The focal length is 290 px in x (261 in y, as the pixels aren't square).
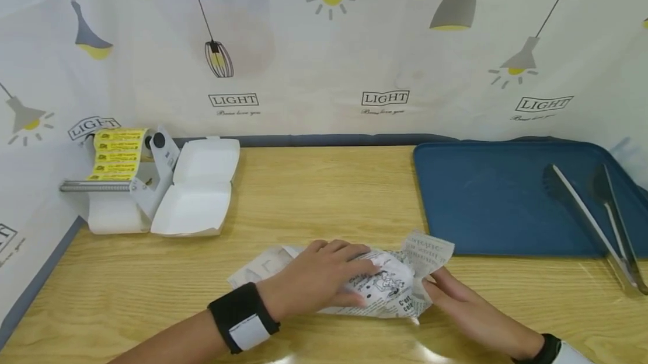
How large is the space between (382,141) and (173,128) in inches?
17.51

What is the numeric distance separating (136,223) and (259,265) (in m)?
0.225

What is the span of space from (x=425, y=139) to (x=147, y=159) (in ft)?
1.841

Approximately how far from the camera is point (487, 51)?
0.470 metres

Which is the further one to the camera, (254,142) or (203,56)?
(254,142)

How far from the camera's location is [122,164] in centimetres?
49.5

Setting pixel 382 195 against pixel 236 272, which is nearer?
pixel 236 272

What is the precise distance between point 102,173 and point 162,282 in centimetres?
22.7

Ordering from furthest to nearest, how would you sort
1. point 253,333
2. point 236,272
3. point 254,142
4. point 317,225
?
point 254,142, point 317,225, point 236,272, point 253,333

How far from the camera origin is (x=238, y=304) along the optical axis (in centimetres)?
31.3

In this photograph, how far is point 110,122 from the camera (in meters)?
0.545

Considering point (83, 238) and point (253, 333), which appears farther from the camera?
point (83, 238)

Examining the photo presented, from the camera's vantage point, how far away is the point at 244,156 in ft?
2.096

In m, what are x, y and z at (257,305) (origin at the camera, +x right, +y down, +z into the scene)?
(-0.071, 0.146, 0.315)

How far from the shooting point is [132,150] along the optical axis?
0.500 meters

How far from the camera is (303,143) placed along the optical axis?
2.161 feet

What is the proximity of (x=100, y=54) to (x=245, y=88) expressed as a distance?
22.2 centimetres

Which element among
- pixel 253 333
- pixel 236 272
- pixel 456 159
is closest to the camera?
pixel 253 333

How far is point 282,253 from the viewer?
483mm

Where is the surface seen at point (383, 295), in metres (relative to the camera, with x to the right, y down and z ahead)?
(0.078, 0.167, 0.392)

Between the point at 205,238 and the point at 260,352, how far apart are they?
0.740ft

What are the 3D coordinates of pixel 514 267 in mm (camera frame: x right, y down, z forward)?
(297, 147, 463)

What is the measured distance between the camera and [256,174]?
0.602m
